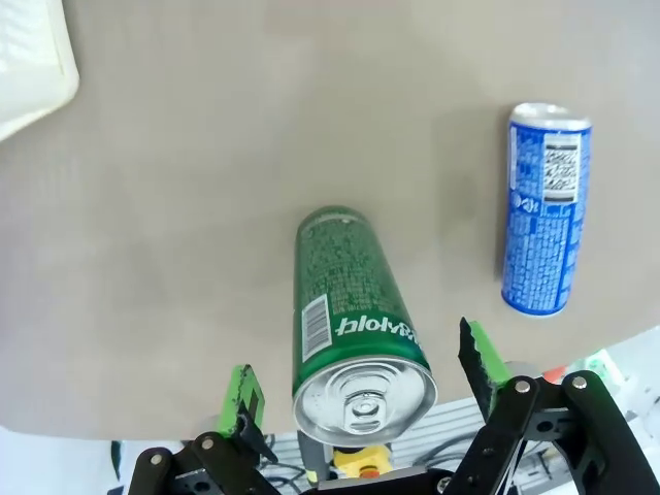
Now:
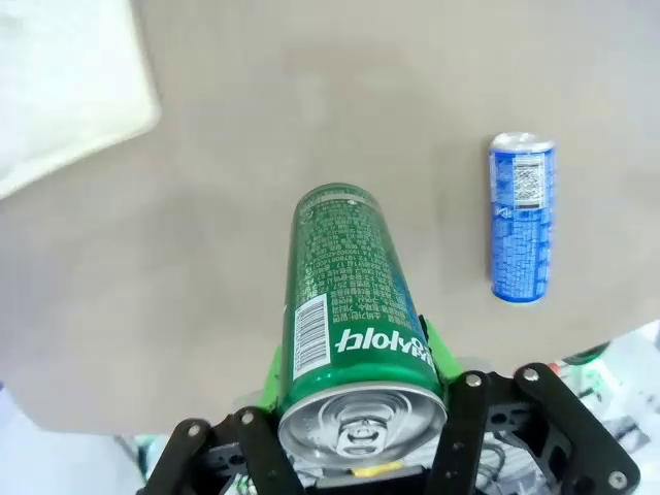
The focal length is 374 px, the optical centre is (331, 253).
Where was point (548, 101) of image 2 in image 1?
[581, 64]
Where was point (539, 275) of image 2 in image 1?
[564, 284]
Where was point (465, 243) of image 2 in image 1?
[473, 239]
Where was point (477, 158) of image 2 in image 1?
[493, 131]
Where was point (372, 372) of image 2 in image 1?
moved
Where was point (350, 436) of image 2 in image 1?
moved
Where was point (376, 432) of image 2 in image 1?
moved
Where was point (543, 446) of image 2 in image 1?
on the gripper
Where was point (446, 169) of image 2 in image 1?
[452, 145]
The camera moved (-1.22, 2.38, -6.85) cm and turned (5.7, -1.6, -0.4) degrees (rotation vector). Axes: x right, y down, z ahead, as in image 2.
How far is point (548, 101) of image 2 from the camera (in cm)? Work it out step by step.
Match in image 1: (581, 64)
Lens distortion: too large to triangulate
Depth ≈ 25.8 cm
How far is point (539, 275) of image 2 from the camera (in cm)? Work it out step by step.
Match in image 1: (564, 284)
Lens distortion: too large to triangulate
Depth ≈ 27.4 cm
